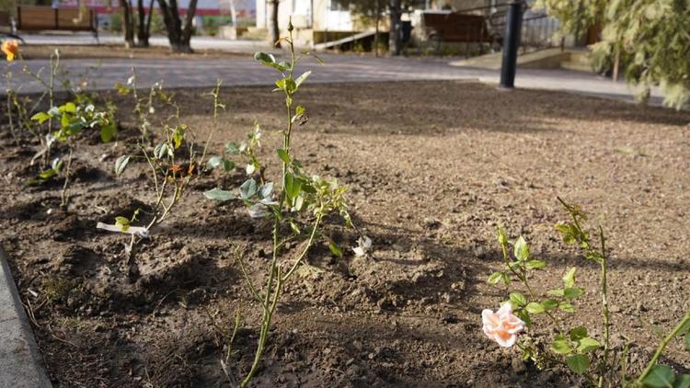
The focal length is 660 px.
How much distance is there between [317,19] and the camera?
2706 centimetres

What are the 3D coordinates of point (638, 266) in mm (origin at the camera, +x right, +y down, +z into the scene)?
(1250, 308, 2799)

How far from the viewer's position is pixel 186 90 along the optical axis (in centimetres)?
782

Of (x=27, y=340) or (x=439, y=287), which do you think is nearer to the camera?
(x=27, y=340)

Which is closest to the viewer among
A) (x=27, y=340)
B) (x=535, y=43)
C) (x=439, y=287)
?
(x=27, y=340)

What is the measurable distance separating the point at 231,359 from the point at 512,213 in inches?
76.5

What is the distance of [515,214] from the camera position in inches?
136

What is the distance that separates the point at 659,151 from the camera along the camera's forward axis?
5.31m

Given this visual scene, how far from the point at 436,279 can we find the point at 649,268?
0.95m

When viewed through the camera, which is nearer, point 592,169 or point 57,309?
point 57,309

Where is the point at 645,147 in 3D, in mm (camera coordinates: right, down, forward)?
(2492, -385, 5445)

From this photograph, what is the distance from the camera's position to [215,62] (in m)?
13.0

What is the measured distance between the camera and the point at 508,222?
330 centimetres

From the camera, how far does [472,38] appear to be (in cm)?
1828

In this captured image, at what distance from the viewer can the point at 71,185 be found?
3762 mm

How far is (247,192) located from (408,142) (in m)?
3.50

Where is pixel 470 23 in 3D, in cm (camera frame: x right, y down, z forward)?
(345, -469, 1805)

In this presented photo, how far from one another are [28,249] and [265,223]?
102 cm

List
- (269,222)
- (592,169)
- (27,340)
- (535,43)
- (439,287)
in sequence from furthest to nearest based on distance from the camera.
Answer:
(535,43), (592,169), (269,222), (439,287), (27,340)

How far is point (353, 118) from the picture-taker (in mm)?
6359

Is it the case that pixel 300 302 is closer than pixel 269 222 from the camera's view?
Yes

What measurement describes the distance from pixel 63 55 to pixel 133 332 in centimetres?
1262

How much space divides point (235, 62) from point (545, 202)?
10439mm
